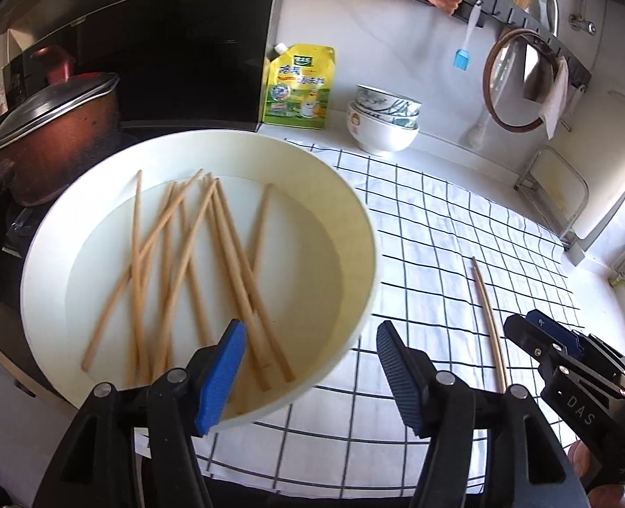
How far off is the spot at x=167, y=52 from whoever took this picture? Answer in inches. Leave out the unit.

13.0

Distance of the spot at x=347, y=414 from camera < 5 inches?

no

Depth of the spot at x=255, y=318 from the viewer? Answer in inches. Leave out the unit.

7.2

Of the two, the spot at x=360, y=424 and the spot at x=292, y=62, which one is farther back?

spot at x=292, y=62

